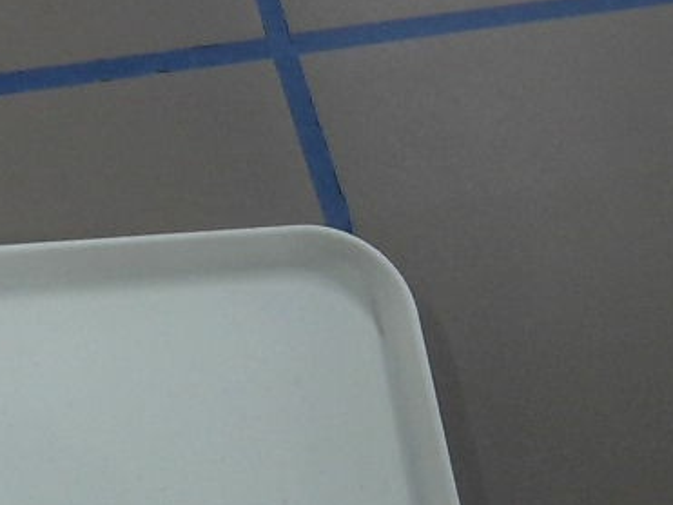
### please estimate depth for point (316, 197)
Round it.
The camera is 12 in from point (316, 197).

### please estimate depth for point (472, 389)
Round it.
The camera is 11 in from point (472, 389).

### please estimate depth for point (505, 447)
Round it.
The camera is 11 in from point (505, 447).

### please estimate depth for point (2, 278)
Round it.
The camera is 10 in from point (2, 278).

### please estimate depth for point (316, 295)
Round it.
The camera is 11 in from point (316, 295).

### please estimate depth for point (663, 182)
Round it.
The camera is 13 in from point (663, 182).

